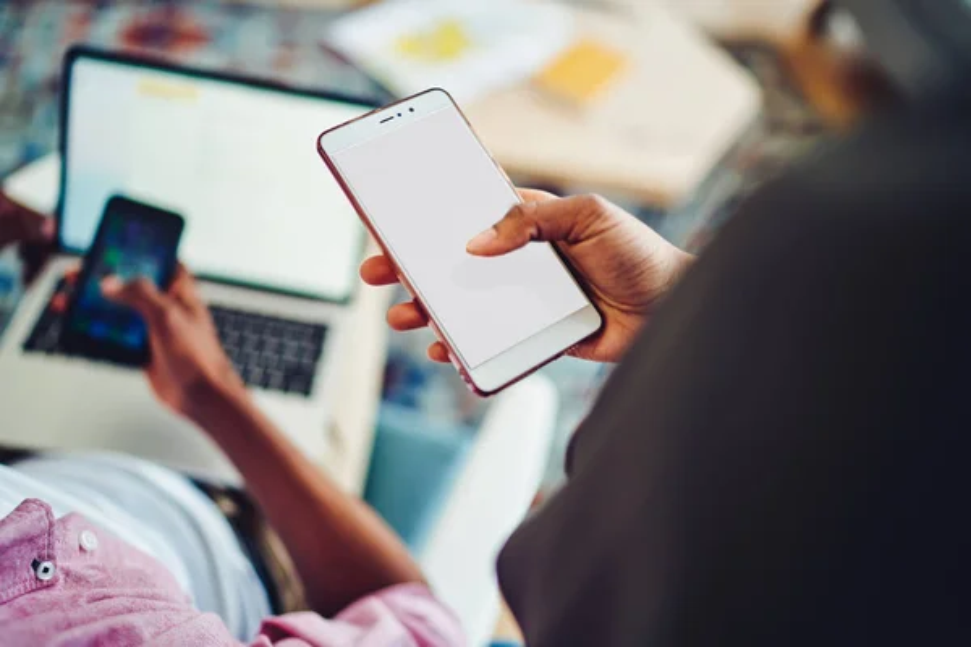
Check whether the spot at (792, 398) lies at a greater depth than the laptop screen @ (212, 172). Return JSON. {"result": false}
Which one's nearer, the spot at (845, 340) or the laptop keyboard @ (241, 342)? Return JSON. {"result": "spot at (845, 340)"}
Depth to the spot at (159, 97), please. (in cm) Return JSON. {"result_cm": 88.8}
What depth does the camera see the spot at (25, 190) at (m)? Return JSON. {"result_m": 0.939}
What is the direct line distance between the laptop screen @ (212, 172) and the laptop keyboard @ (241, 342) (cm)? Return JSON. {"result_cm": 14.7}
